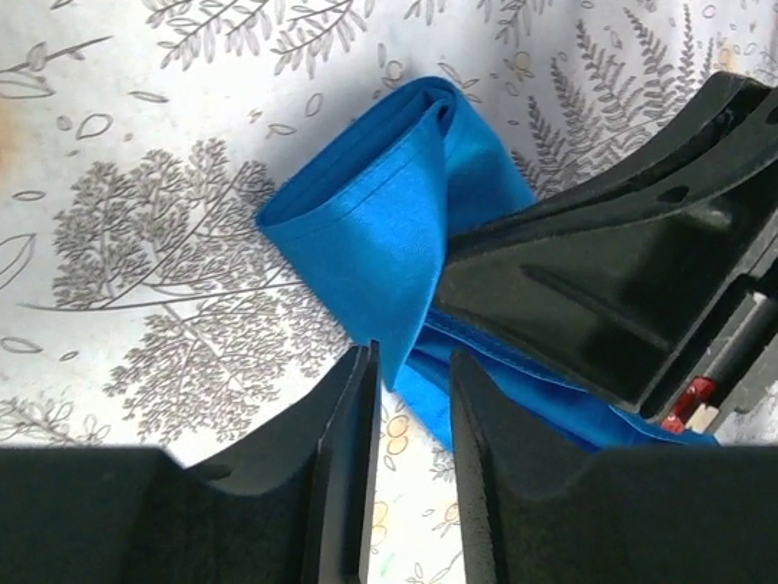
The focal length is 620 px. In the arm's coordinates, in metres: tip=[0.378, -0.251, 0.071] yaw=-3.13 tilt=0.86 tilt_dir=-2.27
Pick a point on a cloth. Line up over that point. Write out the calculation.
Cloth: at (414, 178)
Going straight down, the gripper lands at: (323, 308)
Error right in the image ≈ 0.019 m
Error up in the image ≈ 0.038 m
Image right, in the arm's axes = (cos(yaw), sin(yaw)) = (cos(-3.13), sin(-3.13)) = (-1.000, -0.012)
Image up, in the arm's axes = (-sin(yaw), cos(yaw)) = (0.012, -1.000)
Move = error right × image right + error up × image up = 0.019 × (-1.000, -0.012) + 0.038 × (0.012, -1.000) = (-0.019, -0.038) m
Target = tip + move = (0.378, -0.251) + (-0.019, -0.038) = (0.359, -0.289) m
Length of the move = √((-0.019)² + (-0.038)²) = 0.042 m
Lined up to begin with (within 0.02 m)? 0.042 ≥ 0.02, so no
